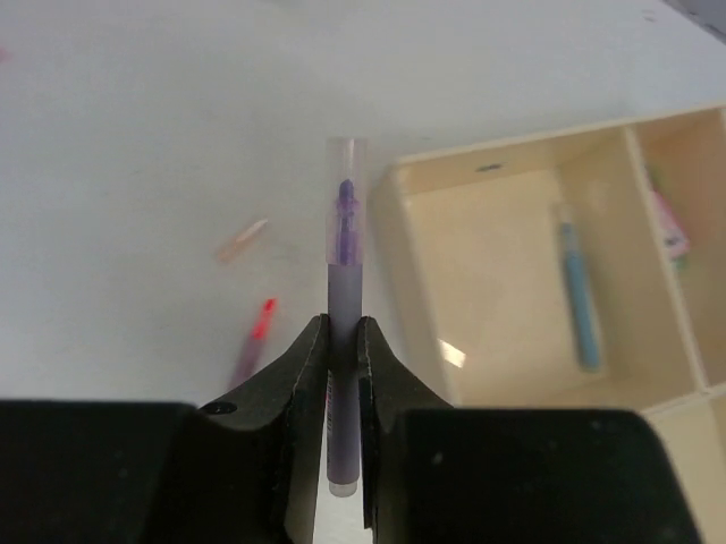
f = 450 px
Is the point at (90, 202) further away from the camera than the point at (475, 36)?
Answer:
no
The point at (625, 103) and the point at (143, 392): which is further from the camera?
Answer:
the point at (625, 103)
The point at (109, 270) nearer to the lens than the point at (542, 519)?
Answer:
no
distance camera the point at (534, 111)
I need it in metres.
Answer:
approximately 0.332m
